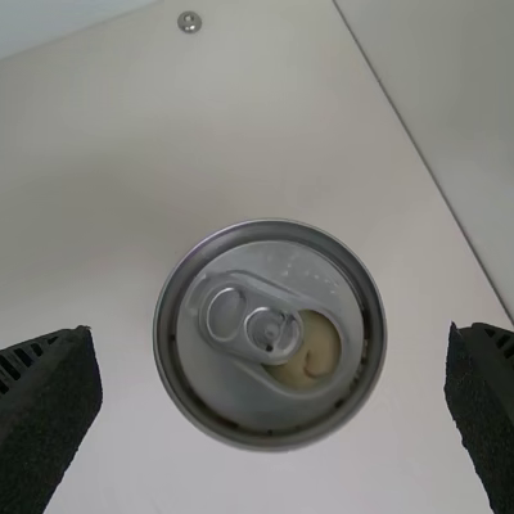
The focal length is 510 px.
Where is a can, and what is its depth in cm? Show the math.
Location: (270, 318)
Endpoints: (154, 334), (386, 334)
Size in pixels = 386 - 154 = 232 px
Real size ~ 12.1 cm
Depth = focal length * real size / size in pixels = 510 * 12.1 / 232 = 26.6 cm
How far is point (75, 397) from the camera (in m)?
0.103
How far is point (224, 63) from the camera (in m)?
0.284
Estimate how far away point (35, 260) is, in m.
0.258
